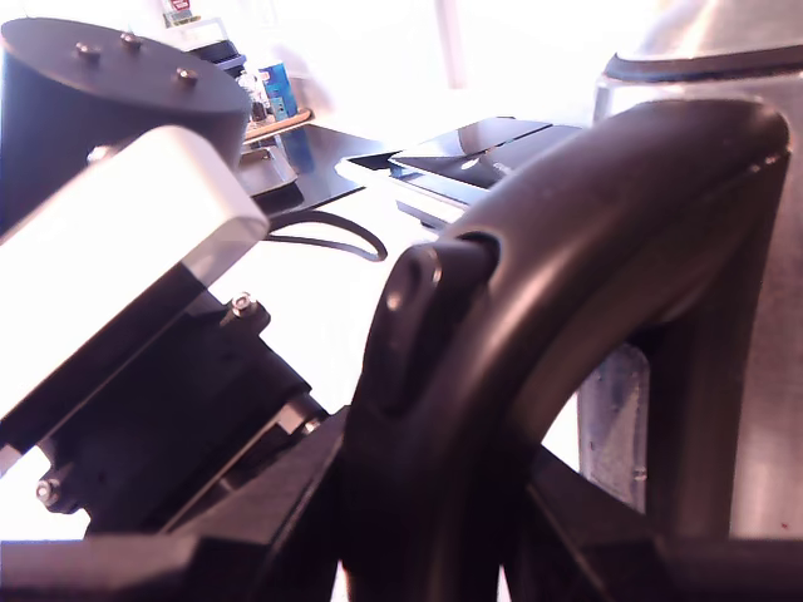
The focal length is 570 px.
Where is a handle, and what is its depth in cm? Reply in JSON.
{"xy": [615, 232], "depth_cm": 7.7}
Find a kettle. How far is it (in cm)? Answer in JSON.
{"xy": [631, 266], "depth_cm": 7.9}
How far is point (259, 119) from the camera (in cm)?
123.1
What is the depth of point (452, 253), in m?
0.078
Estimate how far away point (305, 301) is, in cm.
62.7
